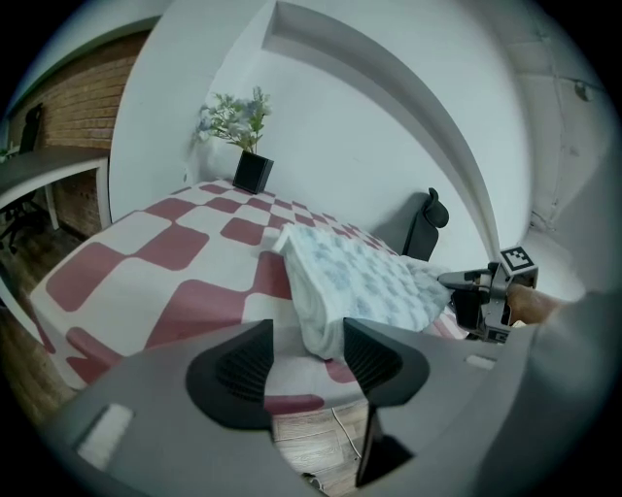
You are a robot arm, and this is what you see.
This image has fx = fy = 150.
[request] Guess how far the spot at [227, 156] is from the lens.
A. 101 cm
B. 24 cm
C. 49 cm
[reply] C
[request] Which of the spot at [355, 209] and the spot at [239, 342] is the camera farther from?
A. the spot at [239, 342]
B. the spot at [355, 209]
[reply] B
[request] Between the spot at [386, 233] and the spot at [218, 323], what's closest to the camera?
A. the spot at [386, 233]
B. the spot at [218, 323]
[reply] B
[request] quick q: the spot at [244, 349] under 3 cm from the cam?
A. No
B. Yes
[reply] A
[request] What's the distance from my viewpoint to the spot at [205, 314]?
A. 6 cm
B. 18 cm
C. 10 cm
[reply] C
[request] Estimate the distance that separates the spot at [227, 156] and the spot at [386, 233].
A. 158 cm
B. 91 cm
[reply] B
